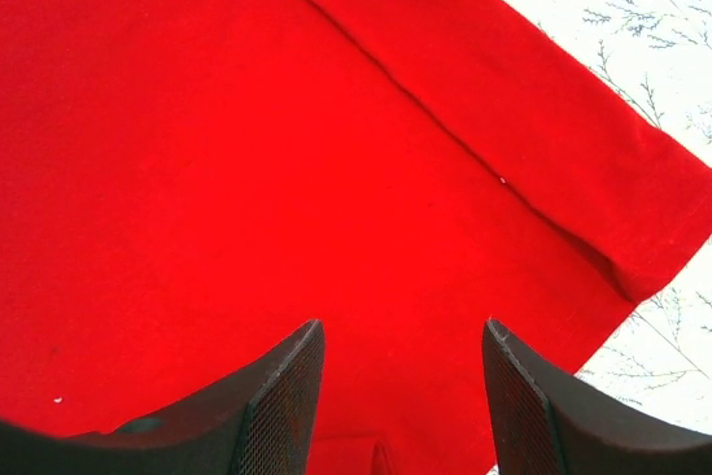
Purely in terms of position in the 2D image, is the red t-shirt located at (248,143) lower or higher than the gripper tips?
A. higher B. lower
A. higher
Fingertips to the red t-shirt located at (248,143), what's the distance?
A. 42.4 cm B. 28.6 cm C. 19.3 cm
C. 19.3 cm
